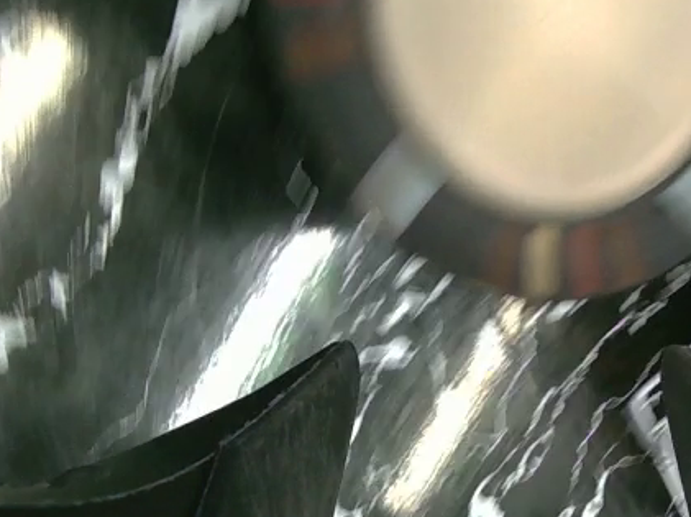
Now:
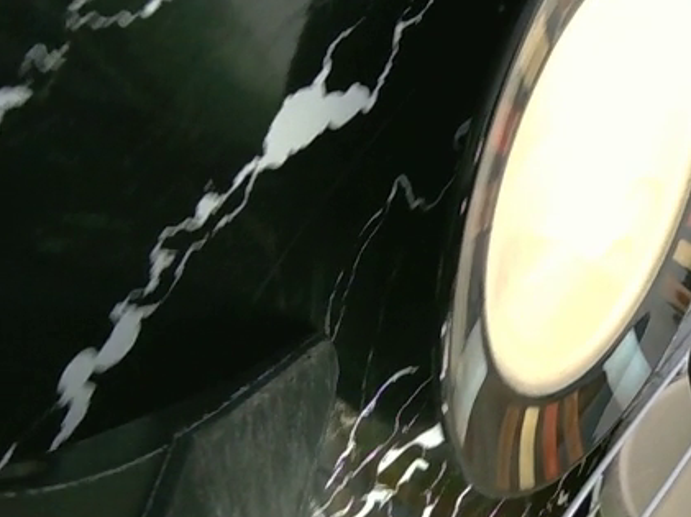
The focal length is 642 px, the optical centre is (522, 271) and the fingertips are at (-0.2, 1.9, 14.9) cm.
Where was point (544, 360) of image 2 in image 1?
[556, 185]
